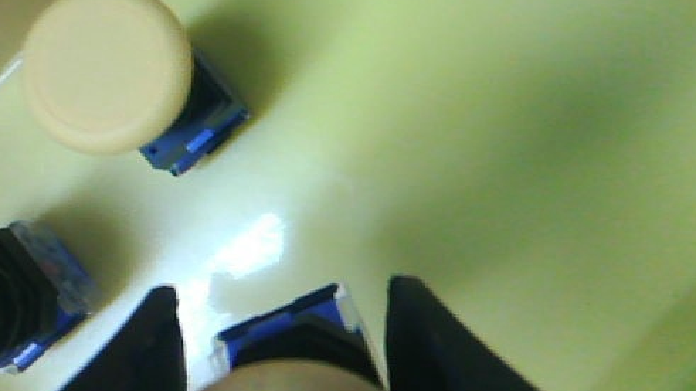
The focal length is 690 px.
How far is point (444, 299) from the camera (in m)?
0.218
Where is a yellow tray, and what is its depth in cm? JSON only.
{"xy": [471, 24], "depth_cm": 22.4}
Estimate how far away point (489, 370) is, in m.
0.085
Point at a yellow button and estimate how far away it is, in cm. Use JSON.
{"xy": [108, 53], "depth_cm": 15.5}
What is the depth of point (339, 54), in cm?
22.9
